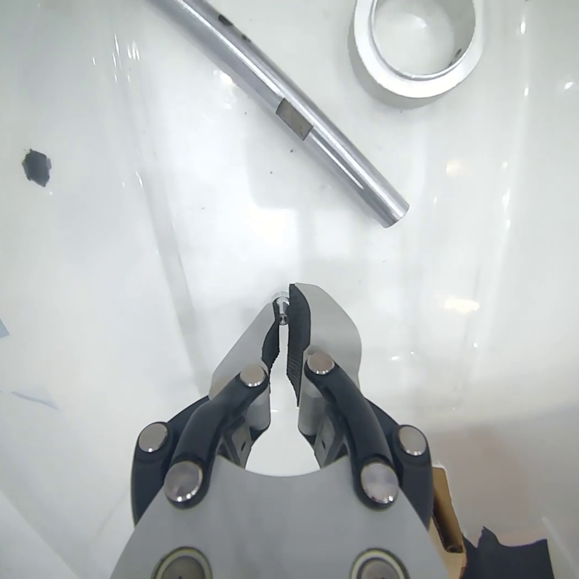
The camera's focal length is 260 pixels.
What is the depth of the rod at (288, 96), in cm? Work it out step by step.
True size ≈ 1.5 cm
Endpoints: (273, 112), (298, 86)
Size in pixels = √((298 - 273)² + (112 - 86)²) = 36 px
Distance from the camera = focal length · true size / size in pixels = 260 · 1.5 / 36 = 10.8 cm
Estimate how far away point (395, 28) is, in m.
0.100
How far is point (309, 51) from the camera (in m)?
0.107
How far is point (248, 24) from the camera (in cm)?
10.4
